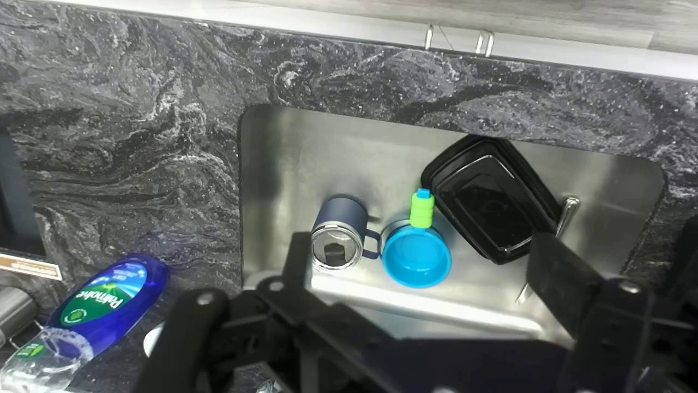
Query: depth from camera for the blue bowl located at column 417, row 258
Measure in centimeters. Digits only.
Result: 72.7
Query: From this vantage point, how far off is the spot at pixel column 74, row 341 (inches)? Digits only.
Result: 19.4
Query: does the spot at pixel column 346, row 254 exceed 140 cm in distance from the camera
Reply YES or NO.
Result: NO
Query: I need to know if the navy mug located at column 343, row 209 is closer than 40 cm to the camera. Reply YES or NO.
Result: NO
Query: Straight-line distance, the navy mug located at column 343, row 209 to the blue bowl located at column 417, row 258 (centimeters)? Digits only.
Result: 17.5
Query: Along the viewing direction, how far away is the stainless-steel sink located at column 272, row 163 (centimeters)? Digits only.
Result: 69.4
